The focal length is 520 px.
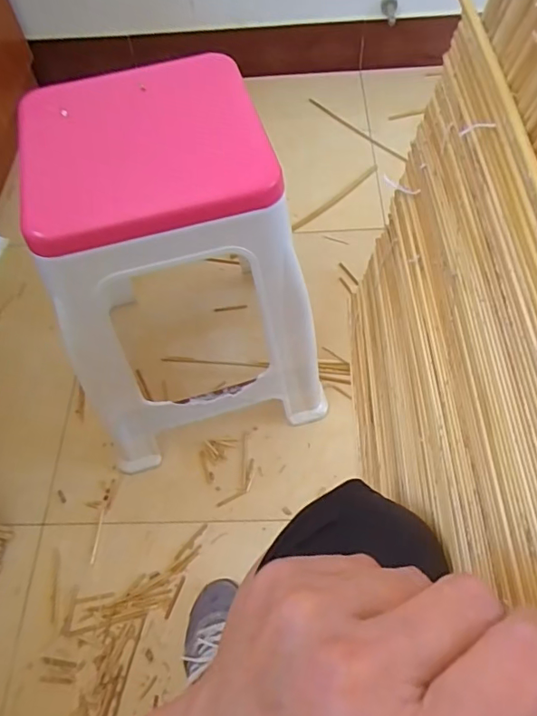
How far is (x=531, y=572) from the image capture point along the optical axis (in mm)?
244

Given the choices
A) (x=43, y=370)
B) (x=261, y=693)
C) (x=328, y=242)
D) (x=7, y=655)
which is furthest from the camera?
(x=328, y=242)

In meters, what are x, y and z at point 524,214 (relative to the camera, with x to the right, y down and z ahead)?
(0.119, -0.066, 0.239)

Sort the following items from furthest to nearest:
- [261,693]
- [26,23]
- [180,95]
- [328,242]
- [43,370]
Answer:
[26,23] > [328,242] > [43,370] > [180,95] > [261,693]

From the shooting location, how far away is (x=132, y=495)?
2.575 feet

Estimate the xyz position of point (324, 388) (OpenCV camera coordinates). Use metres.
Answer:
(0.095, 0.052, 0.873)

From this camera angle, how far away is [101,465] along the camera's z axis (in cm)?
79.9

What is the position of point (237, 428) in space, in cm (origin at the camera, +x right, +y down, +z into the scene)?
(-5.0, 11.5, 83.6)

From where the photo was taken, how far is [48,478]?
0.796m

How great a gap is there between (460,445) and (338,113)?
1.139 meters

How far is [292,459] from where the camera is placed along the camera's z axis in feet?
2.667

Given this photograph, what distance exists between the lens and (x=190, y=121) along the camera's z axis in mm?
613

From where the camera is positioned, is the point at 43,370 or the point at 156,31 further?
the point at 156,31

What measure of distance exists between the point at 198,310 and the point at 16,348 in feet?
1.104

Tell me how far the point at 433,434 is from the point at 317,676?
0.244 m

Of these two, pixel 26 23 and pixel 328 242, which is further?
pixel 26 23

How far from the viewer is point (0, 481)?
30.77 inches

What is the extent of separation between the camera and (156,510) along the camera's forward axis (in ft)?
2.556

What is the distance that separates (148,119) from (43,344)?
19.97 inches

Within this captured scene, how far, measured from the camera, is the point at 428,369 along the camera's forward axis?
35.6 centimetres

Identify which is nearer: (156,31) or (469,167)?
(469,167)

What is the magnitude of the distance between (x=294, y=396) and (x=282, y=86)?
0.920 meters

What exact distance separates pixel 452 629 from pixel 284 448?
68.5cm
